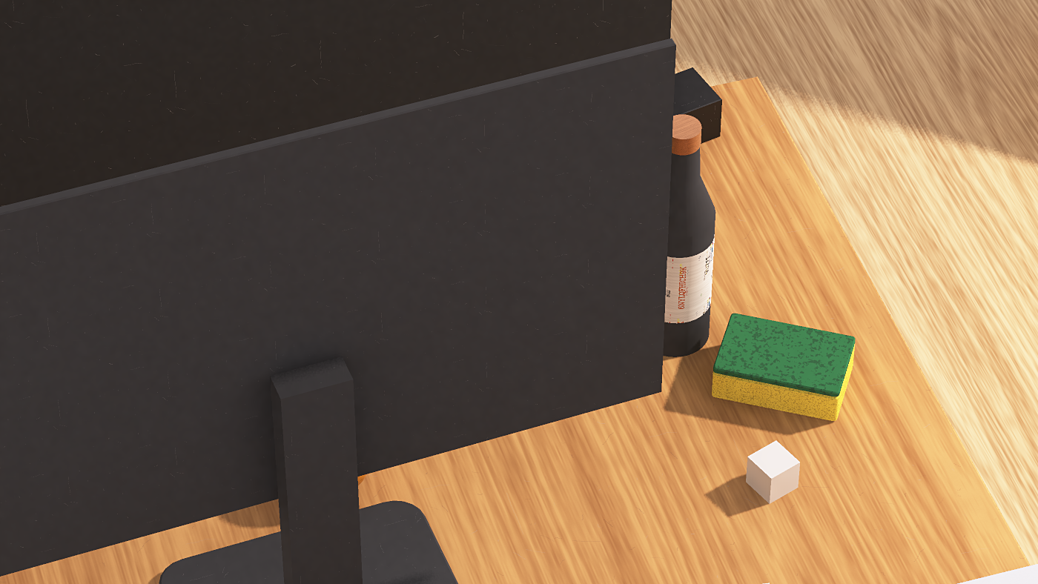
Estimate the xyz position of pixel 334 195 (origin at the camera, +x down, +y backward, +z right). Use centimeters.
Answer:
(-6.7, -243.3, -12.8)

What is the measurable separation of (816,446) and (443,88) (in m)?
0.73

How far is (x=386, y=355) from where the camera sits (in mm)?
2561

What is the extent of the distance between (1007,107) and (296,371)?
1.91 m

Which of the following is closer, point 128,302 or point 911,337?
point 128,302

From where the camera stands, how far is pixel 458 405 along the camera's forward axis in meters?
2.63

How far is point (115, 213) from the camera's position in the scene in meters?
2.37

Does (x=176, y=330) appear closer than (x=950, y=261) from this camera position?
Yes

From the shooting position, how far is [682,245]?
284.6 centimetres

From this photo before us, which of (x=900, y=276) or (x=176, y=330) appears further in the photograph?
(x=900, y=276)

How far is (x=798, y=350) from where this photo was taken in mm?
2891

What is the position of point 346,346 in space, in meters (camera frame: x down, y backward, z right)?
(0.039, -2.539, -0.125)

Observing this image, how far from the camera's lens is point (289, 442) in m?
2.55

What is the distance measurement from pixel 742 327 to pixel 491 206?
18.49 inches

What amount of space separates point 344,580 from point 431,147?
1.325 ft

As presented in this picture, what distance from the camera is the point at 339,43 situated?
11.007ft

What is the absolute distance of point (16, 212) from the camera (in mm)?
2336
